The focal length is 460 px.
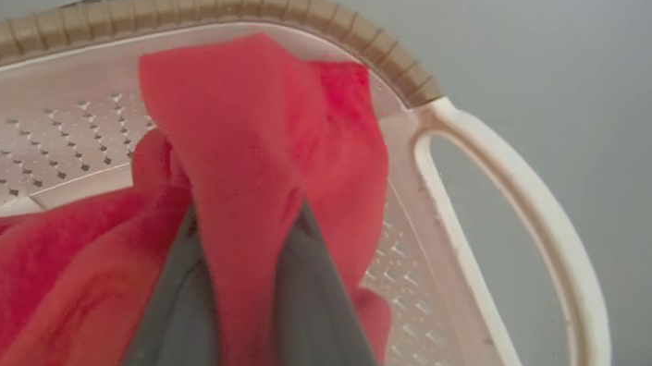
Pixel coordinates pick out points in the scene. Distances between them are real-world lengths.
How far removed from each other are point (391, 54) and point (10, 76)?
126 millimetres

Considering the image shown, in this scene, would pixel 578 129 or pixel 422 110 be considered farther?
pixel 578 129

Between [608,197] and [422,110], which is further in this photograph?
[608,197]

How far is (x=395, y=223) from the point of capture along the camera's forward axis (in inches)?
8.21

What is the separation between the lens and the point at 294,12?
147 mm

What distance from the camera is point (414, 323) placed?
0.733 ft

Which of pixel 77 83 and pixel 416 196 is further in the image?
pixel 416 196

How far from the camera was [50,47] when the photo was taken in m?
0.127

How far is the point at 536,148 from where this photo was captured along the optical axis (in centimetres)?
36.6

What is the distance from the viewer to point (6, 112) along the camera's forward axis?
0.146 meters

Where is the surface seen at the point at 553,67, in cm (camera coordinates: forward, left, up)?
(38.0, -17.8, 9.3)

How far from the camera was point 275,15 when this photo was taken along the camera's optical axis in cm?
14.8

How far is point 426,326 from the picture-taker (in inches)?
8.49

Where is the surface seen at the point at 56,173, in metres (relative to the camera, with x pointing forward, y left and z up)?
(0.213, 0.135, 0.004)

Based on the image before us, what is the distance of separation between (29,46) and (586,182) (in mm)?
386

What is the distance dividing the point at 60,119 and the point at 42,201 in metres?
0.075

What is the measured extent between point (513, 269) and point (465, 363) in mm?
166

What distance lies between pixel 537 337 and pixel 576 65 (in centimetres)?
21.3

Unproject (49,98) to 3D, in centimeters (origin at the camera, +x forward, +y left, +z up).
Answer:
(15.0, 9.9, 3.0)

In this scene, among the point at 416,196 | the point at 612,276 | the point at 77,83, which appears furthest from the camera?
the point at 612,276

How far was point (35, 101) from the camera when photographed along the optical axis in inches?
5.78

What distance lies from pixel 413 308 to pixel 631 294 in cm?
25.2

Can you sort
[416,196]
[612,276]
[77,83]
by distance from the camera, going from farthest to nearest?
1. [612,276]
2. [416,196]
3. [77,83]
